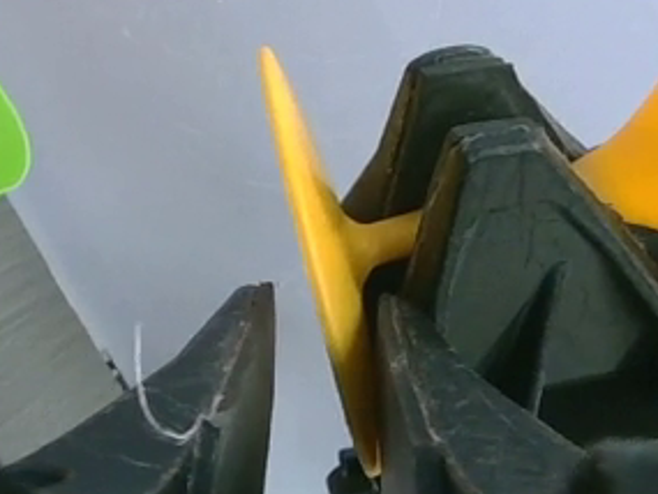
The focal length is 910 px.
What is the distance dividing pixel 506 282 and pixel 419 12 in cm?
54.2

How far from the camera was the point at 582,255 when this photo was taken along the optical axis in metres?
0.15

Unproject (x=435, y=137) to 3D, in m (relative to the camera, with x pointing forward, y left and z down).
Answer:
(0.141, -0.017, -0.017)

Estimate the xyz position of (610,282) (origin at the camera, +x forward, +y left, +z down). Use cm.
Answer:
(15.6, -4.9, 0.6)

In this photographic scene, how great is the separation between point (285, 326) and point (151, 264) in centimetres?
12.5

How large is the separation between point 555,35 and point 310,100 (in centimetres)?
18.8

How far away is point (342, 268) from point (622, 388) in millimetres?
74

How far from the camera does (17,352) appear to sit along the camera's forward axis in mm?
642

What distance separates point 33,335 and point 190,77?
0.23m

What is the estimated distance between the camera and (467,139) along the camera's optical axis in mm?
125

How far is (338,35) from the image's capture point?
67.6 centimetres

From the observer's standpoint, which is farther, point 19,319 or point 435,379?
point 19,319

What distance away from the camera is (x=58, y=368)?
673mm

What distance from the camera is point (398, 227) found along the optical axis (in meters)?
0.15

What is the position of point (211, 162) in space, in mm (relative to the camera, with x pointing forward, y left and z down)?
(729, 95, -68)

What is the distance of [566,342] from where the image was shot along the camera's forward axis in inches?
6.64

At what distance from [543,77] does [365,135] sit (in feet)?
0.46

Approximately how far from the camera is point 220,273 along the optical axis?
2.474ft

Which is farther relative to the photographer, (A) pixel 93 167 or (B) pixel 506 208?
(A) pixel 93 167

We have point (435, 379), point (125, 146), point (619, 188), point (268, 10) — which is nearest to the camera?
point (435, 379)

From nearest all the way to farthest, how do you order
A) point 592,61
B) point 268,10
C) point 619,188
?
point 619,188 < point 592,61 < point 268,10

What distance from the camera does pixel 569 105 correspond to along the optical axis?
2.139ft

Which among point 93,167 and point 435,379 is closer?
point 435,379
